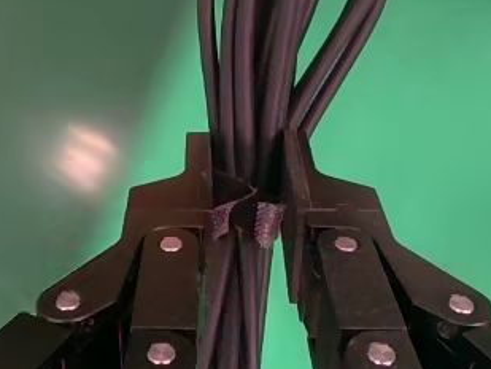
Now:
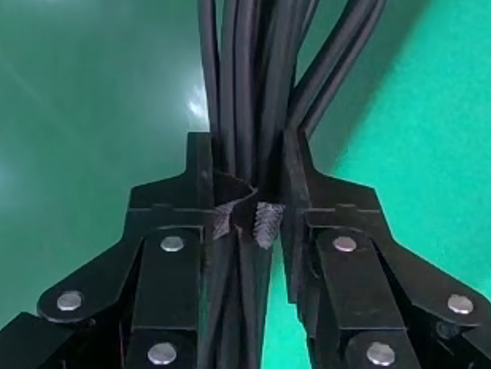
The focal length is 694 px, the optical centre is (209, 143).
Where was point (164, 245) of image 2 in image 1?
on the gripper
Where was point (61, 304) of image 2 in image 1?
on the gripper
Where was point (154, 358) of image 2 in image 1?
on the gripper
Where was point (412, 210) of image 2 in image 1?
hidden
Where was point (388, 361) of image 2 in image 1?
on the gripper
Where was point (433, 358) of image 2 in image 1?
on the gripper
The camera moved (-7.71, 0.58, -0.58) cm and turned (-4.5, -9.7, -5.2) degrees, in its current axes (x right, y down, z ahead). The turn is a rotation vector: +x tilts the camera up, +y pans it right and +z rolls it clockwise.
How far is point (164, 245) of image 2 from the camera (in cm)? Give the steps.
In image 1: it moves with the camera, so can't triangulate
Depth ~ 12.2 cm
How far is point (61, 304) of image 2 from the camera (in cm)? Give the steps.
In image 1: it moves with the camera, so can't triangulate
Depth ~ 10.8 cm
